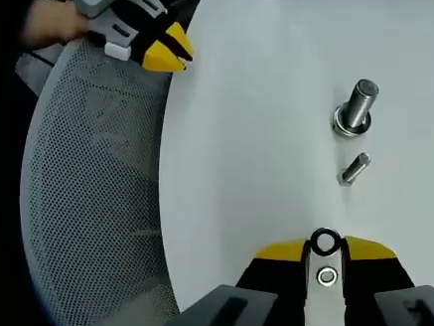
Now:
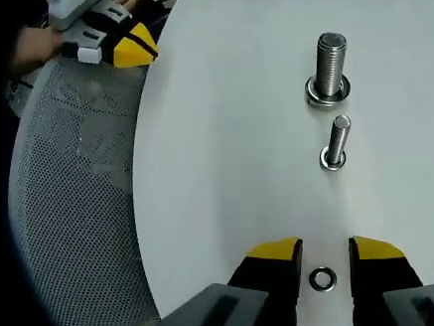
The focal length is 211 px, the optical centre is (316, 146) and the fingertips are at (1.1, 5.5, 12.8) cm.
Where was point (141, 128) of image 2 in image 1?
[169, 126]
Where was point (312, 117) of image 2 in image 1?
[334, 141]
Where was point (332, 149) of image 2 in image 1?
[349, 173]
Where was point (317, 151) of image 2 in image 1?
[335, 171]
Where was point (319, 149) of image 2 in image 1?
[337, 170]
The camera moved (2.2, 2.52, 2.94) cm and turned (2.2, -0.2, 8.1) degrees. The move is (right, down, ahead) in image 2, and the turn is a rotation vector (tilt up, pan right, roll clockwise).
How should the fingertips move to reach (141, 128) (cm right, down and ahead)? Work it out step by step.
Same point in image 1: (169, 126)
Lens distortion: too large to triangulate
Estimated depth ≈ 17.5 cm
Right of the camera ≈ -19.7 cm
Down from the camera ≈ -2.0 cm
From the fingertips = (right, down, depth) − fingertips = (-19.7, -2.0, 17.5) − (1.1, 5.5, 12.8) = (-20.8, -7.5, 4.7) cm
Is that point where the fingertips would close? no
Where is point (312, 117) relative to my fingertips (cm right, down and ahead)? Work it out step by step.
Same point in image 1: (334, 141)
Lens distortion: small
With the camera's turn undone = (334, 141) rotated by (-2.2, 0.2, -8.1) degrees = (334, 147)
Parallax in y = 147 − 117 = 30 px
Pixels from centre = 147 − 146 = 1 px
Depth = (focal length × move down − pixels from centre × move ahead) / parallax = (211 × 2.52 − 1 × 2.94) / 30 = (531.72 − 2.94) / 30 = 528.78 / 30 = 17.6 cm
Right of the camera = (x − centre x) × depth / focal length = (312 − 316) × 17.6 / 211 = -0.3 cm
Down from the camera = (y − centre y) × depth / focal length = (117 − 146) × 17.6 / 211 = -2.4 cm
From the fingertips = (right, down, depth) − fingertips = (-0.3, -2.4, 17.6) − (1.1, 5.5, 12.8) = (-1.4, -7.9, 4.8) cm
Is that point where the fingertips would close? no
